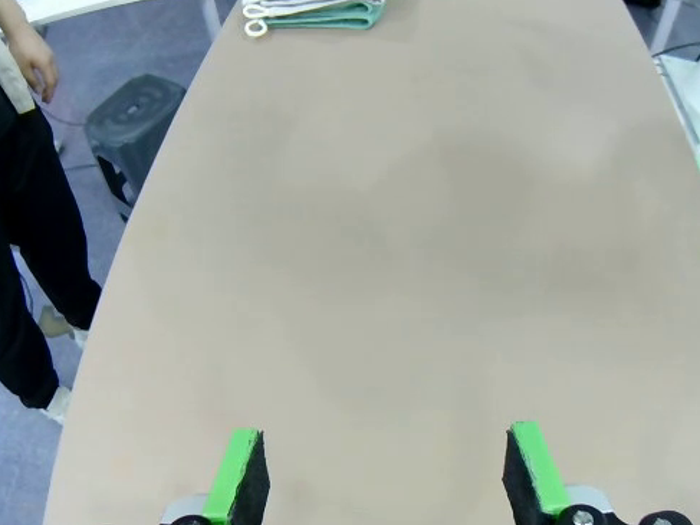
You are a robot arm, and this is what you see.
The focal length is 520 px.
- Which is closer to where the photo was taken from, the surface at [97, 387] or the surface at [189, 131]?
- the surface at [97, 387]
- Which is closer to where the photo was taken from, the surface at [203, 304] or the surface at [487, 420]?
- the surface at [487, 420]
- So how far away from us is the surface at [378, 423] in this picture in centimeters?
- 36.4 cm
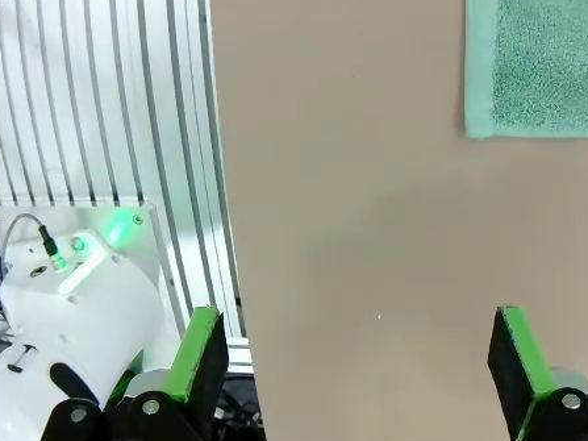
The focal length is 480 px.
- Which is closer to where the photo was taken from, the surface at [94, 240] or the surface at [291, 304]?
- the surface at [291, 304]
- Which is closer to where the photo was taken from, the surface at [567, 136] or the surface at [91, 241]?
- the surface at [567, 136]
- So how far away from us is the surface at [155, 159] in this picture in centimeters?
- 45.8 cm
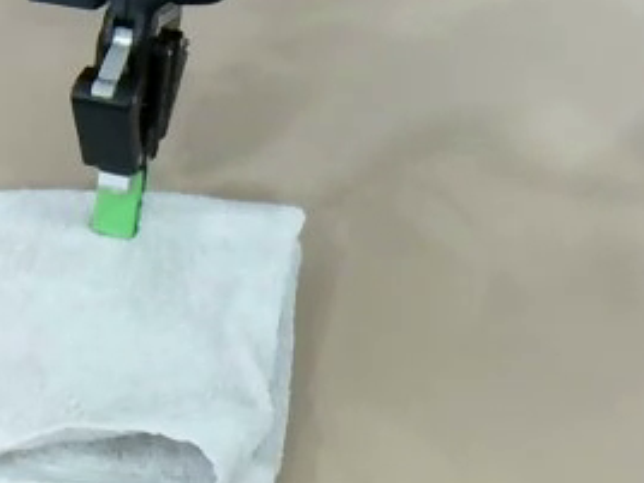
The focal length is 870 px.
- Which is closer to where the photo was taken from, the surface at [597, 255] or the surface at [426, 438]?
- the surface at [426, 438]
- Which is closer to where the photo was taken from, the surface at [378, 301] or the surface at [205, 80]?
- the surface at [378, 301]
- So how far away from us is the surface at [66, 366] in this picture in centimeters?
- 40.8 cm
